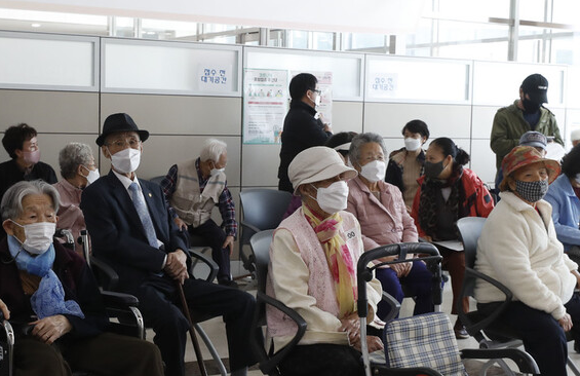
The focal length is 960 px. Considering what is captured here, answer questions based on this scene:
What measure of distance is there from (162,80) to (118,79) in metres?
0.35

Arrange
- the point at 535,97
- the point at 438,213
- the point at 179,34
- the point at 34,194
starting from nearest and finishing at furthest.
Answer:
1. the point at 34,194
2. the point at 438,213
3. the point at 535,97
4. the point at 179,34

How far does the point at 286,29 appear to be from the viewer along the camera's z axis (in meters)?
7.49

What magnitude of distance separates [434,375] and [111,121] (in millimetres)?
1818

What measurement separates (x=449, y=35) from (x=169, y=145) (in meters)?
4.04

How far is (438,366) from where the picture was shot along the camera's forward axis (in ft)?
10.1

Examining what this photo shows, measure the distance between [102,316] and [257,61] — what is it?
4532 mm

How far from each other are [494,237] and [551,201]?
1.13 metres

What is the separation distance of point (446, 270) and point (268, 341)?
1488 mm

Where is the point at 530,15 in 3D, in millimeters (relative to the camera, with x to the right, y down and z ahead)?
(2516, -1798, 10292)

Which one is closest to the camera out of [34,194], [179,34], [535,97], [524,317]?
[34,194]

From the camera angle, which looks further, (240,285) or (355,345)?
(240,285)

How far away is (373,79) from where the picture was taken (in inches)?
312

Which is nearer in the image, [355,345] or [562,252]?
[355,345]

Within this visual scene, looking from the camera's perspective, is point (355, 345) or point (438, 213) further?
point (438, 213)

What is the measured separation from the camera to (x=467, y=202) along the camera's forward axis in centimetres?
544

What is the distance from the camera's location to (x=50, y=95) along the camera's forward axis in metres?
6.46

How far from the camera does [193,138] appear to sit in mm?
7080

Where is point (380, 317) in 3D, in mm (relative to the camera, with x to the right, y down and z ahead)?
(374, 538, 3975)

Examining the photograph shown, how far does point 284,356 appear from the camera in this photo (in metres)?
3.18

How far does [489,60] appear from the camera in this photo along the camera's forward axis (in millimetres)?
8608

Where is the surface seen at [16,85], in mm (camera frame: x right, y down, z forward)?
(-1810, -677, 6358)

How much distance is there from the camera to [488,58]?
9.30 m
